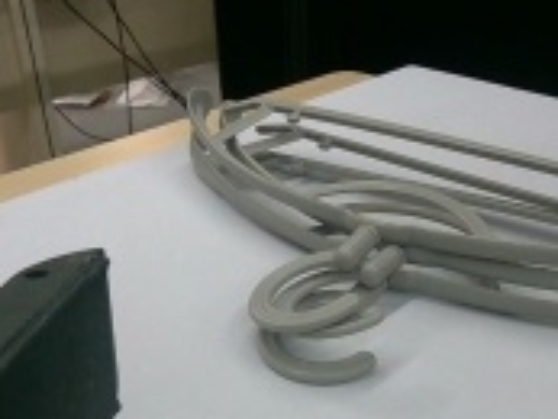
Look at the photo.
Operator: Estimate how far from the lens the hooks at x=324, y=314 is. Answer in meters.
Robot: 0.32 meters
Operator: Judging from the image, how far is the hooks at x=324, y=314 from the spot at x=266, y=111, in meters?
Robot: 0.24 meters
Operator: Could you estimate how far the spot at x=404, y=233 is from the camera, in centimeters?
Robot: 36 centimeters
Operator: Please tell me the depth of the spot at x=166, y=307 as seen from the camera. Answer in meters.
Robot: 0.37 meters
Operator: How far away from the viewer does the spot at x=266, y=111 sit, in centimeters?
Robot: 52 centimeters
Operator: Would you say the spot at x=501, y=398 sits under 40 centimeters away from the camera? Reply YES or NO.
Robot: YES
